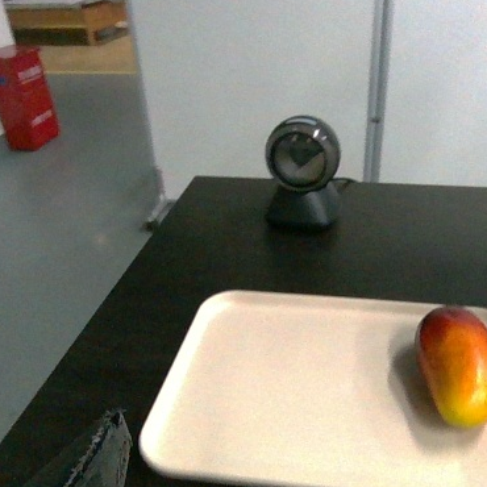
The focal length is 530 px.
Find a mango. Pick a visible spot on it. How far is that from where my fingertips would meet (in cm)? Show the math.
Where the fingertips would meet: pixel (337, 419), depth ≈ 10.0 cm
Mango: pixel (461, 365), depth ≈ 38.6 cm
Ahead = object depth - fingertip depth = 38.6 - 10.0 = 28.6 cm
Right of the fingertips ≈ 11.5 cm
Down from the fingertips ≈ 2.5 cm
Straight-line distance = sqrt(ahead^2 + right^2 + down^2) = sqrt(28.6^2 + 11.5^2 + 2.5^2) = 30.9 cm
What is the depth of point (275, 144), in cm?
63.0
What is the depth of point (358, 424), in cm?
40.8
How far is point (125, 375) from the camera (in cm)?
46.1
